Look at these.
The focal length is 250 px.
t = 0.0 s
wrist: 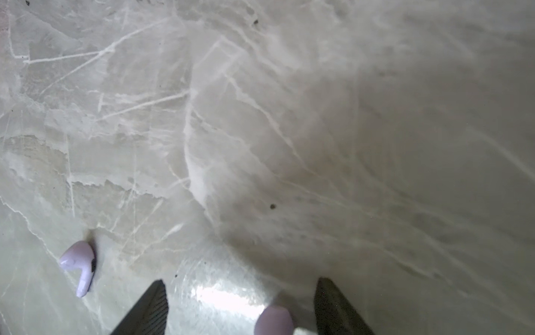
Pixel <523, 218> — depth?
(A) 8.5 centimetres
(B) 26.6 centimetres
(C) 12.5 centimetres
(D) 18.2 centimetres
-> A
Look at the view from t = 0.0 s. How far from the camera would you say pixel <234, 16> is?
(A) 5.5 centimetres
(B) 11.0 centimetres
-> B
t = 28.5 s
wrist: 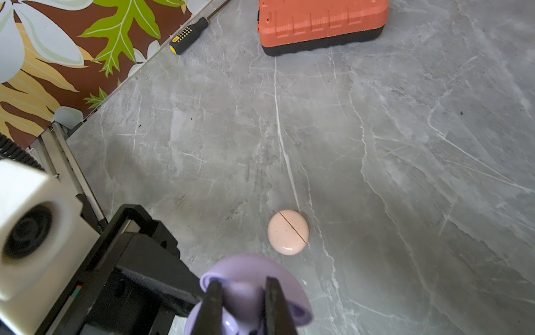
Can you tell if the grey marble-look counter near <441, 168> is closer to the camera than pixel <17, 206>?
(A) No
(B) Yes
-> A
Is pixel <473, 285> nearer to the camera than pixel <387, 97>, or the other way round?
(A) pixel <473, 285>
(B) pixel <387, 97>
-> A
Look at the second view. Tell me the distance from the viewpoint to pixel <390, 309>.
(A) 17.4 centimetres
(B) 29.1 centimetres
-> B
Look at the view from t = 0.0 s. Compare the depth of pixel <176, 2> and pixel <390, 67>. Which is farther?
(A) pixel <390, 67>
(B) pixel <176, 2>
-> B
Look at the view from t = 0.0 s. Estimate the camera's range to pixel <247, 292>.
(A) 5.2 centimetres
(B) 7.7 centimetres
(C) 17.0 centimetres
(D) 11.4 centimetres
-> D
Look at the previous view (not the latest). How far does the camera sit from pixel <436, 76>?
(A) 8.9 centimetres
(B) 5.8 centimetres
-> A
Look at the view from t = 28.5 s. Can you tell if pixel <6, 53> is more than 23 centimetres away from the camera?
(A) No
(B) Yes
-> B
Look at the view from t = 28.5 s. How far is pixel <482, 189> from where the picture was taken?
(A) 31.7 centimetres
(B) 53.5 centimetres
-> A
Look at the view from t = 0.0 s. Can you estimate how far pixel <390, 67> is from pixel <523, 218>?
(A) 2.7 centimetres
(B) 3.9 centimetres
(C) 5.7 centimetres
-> C
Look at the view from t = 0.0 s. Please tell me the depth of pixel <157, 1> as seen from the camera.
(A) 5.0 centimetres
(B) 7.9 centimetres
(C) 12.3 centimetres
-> C
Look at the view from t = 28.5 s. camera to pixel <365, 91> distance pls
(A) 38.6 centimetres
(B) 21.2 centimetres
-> A
